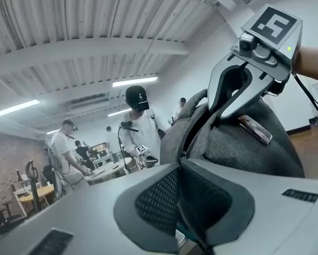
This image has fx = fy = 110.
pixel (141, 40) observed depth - 6ft
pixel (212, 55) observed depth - 7ft
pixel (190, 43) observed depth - 8ft
